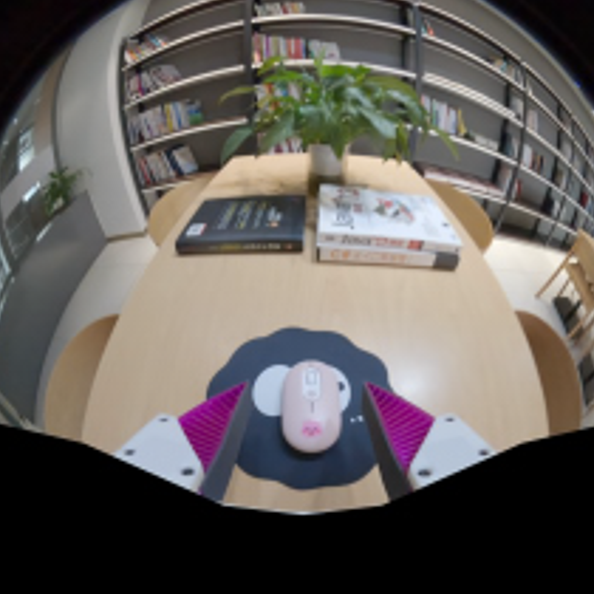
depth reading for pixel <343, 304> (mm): 353
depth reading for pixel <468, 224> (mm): 650
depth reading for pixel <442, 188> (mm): 729
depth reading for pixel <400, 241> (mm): 379
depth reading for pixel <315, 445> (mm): 197
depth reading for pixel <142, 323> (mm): 336
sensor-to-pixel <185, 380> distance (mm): 277
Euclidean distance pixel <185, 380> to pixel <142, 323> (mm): 134
